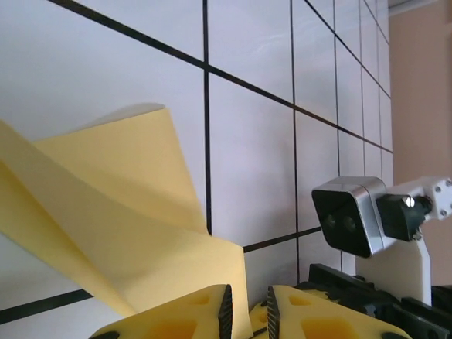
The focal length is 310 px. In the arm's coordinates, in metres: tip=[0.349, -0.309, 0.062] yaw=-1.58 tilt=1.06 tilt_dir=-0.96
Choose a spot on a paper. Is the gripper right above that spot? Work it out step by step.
Paper: pixel (112, 183)
Where the gripper would land: (143, 277)
Error right in the image ≈ -0.014 m
Error up in the image ≈ 0.037 m
Image right, in the arm's axes = (cos(yaw), sin(yaw)) = (cos(-1.58), sin(-1.58)) = (-0.009, -1.000)
Image up, in the arm's axes = (-sin(yaw), cos(yaw)) = (1.000, -0.009)
Move = error right * image right + error up * image up = -0.014 * (-0.009, -1.000) + 0.037 * (1.000, -0.009) = (0.037, 0.014) m
Goal = tip + move = (0.349, -0.309) + (0.037, 0.014) = (0.386, -0.295) m
Length of the move = sqrt(0.037^2 + 0.014^2) = 0.040 m
Lined up (within 0.02 m)? 0.040 >= 0.02, so no
